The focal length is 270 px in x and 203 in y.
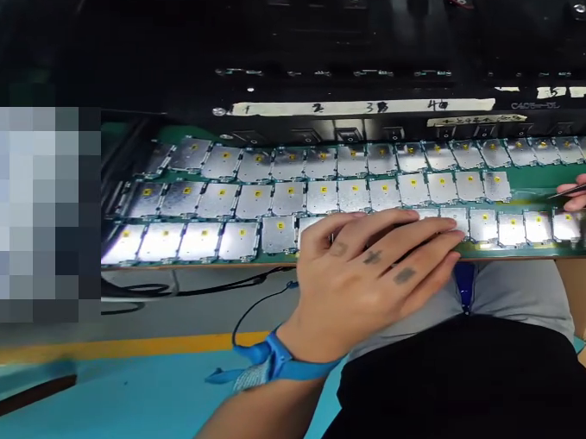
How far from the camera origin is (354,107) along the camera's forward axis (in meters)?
0.18

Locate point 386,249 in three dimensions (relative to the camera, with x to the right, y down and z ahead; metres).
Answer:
(0.047, 0.025, 0.165)

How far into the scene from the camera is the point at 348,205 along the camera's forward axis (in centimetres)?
21.8

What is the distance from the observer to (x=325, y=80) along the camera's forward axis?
181 mm

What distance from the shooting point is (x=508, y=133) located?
0.18 meters

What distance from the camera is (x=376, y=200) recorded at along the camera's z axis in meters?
0.21

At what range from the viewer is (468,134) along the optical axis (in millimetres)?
189

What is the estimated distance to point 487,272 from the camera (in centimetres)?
39.9

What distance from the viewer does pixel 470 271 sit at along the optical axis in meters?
0.49

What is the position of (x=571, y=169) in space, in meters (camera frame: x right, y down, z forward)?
(0.210, -0.053, 0.151)

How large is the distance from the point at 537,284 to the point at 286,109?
1.456 feet

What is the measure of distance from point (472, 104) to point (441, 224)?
113 mm

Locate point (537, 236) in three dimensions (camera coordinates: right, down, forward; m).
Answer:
(0.167, 0.023, 0.156)

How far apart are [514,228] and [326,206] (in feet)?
0.48

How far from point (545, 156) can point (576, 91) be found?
0.07m

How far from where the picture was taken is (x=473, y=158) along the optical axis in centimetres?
18.6
